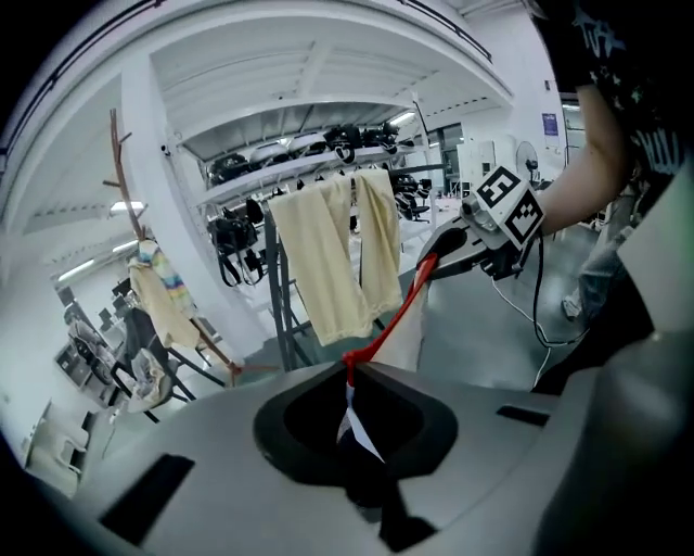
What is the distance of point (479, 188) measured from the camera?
0.554 feet

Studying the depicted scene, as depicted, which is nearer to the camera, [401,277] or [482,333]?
[482,333]

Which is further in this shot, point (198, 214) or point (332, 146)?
point (332, 146)

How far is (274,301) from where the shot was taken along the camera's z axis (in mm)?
397

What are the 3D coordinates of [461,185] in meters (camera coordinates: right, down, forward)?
(2.842, -2.352, 3.192)

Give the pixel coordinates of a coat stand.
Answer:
(121, 197)

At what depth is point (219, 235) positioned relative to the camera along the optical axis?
0.822 m

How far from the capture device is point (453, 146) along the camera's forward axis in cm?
314.8

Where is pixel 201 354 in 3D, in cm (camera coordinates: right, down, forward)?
(-138.4, 70.7, 119.0)

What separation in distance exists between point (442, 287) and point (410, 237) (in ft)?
1.913

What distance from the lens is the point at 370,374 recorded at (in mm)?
87

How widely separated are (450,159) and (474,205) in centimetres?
535.9

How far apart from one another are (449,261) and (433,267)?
0.082ft

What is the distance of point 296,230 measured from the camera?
0.347m

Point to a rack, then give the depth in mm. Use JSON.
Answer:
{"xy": [283, 316], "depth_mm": 436}

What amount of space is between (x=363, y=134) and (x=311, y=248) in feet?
4.822

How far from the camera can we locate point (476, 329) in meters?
0.863

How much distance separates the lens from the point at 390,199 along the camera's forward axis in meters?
0.412
